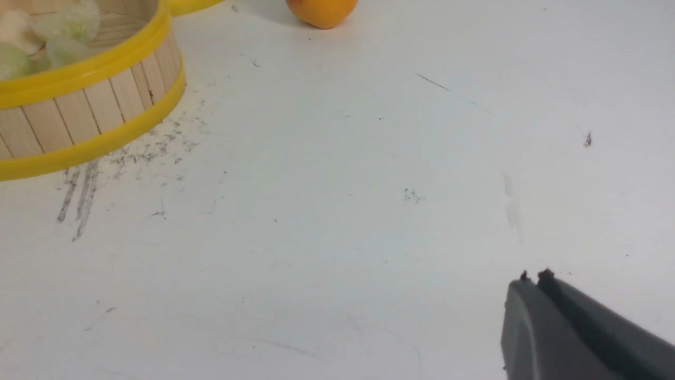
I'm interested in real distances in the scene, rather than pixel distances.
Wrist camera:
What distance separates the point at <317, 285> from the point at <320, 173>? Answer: About 9.4 cm, straight-line.
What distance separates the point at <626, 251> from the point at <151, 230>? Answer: About 28.2 cm, straight-line.
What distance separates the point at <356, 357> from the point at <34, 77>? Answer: About 25.3 cm, straight-line.
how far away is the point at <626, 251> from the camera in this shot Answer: Depth: 28.0 cm.
